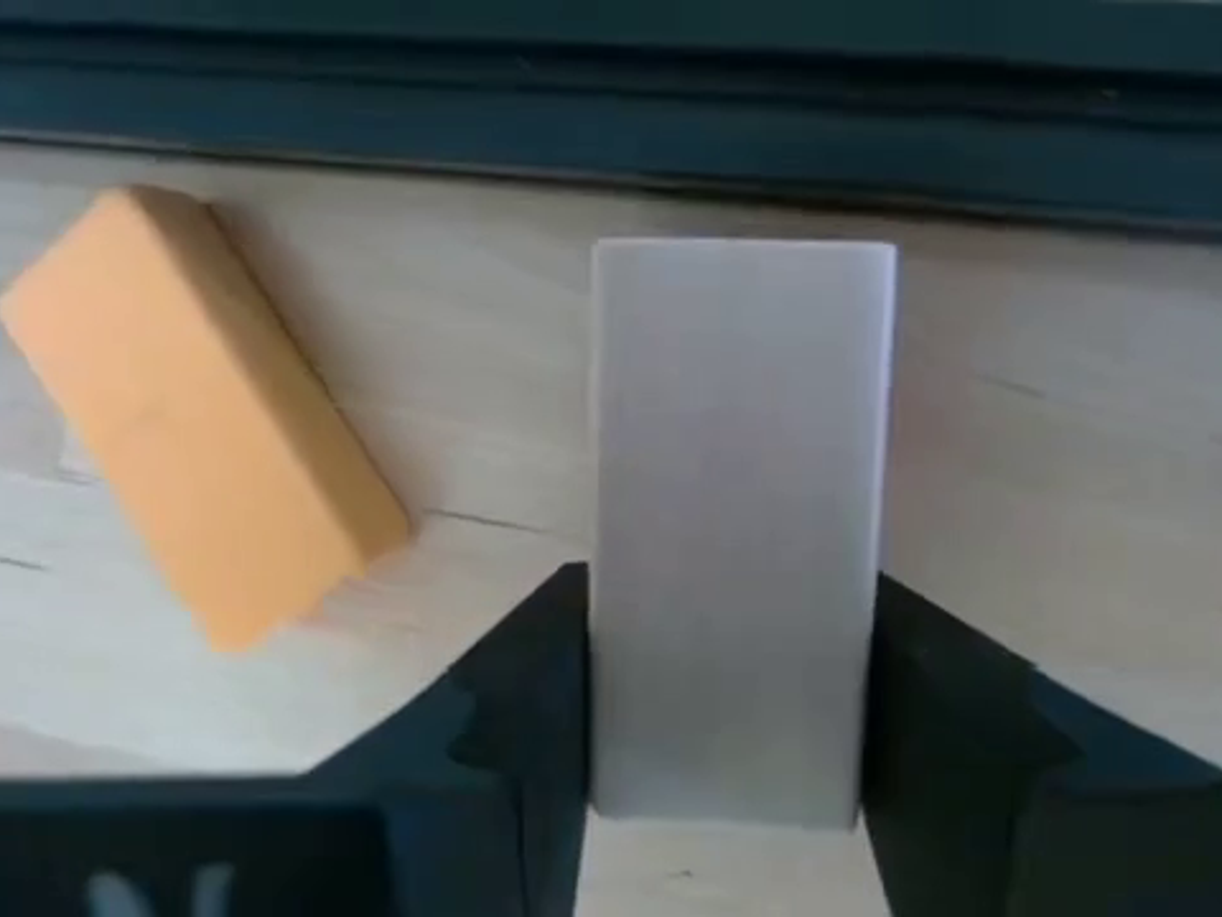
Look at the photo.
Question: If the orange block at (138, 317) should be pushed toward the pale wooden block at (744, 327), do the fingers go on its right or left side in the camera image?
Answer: left

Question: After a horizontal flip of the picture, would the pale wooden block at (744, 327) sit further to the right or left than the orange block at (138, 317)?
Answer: left

